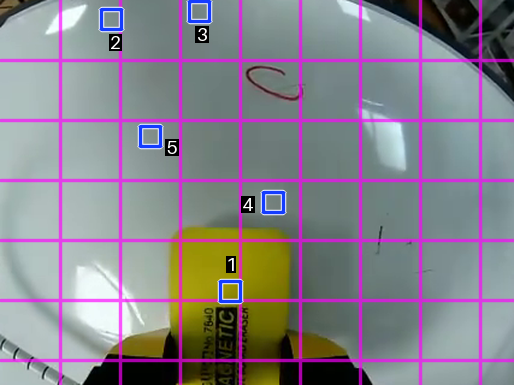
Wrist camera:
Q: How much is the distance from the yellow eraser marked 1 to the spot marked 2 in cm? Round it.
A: Around 23 cm
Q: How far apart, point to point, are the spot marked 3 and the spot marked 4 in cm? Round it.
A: Around 16 cm
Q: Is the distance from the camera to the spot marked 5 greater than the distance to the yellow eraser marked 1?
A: Yes
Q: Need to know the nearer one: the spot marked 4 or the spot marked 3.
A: The spot marked 4
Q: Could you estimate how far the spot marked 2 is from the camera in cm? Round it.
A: Around 15 cm
